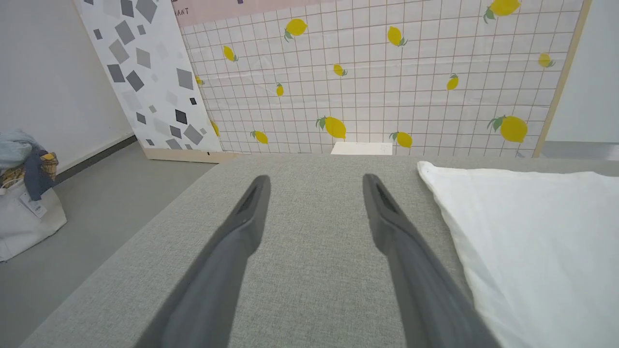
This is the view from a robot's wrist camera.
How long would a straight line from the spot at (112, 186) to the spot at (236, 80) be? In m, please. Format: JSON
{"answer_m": 0.922}
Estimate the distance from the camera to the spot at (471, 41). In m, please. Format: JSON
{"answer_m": 0.681}
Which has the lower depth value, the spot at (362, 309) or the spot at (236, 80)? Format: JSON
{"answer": "spot at (362, 309)"}
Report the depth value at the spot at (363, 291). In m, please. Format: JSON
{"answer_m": 0.204}
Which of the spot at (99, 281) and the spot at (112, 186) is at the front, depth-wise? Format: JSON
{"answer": "spot at (99, 281)"}
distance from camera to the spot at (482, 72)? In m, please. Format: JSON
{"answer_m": 0.714}
